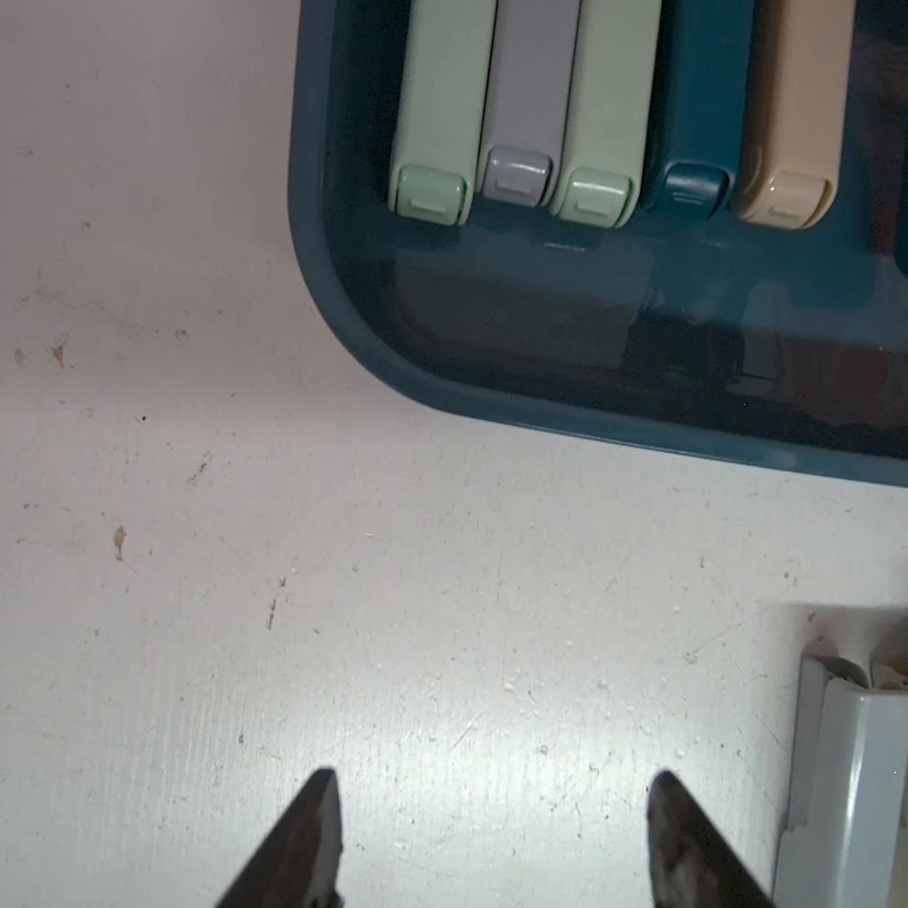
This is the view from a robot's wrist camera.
how far ahead along the gripper direction is the light grey case @ [512, 170]
[meters]
In the gripper's forward direction, the gap from the tips to the light grey case @ [512, 170] measures 0.163 metres.

Gripper-frame vertical error to the light grey case @ [512, 170]? [meters]
In the end effector frame, the vertical misalignment between the approach axis and the light grey case @ [512, 170] is 0.074 metres up.

Exercise: find the lateral displacement from the fingertips to the light grey case @ [512, 170]. [meters]
The side offset from the fingertips to the light grey case @ [512, 170] works out to 0.010 metres right.

